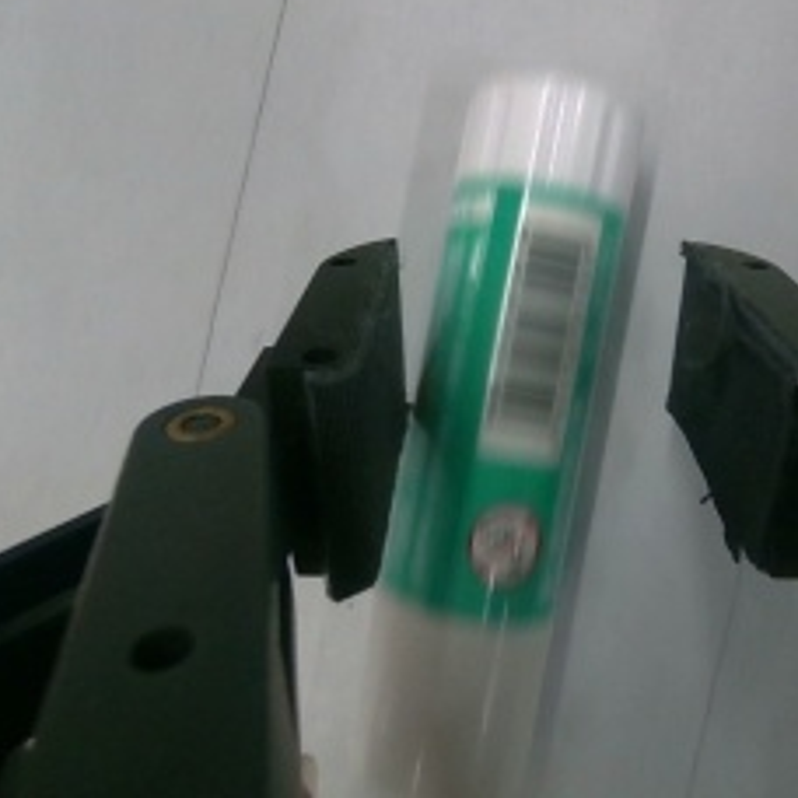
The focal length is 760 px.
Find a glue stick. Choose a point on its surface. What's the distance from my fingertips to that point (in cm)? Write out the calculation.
Where the fingertips would meet: at (523, 345), depth ≈ 10.8 cm
Glue stick: at (547, 159), depth ≈ 9.7 cm
Ahead = object depth - fingertip depth = 9.7 - 10.8 = -1.1 cm
Right of the fingertips ≈ 0.3 cm
Down from the fingertips ≈ -2.3 cm
Total distance = √(ahead² + right² + down²) = √((-1.1)² + 0.3² + (-2.3)²) = 2.6 cm
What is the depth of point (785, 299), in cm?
8.8
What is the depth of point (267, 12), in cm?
12.5
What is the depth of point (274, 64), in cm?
12.5
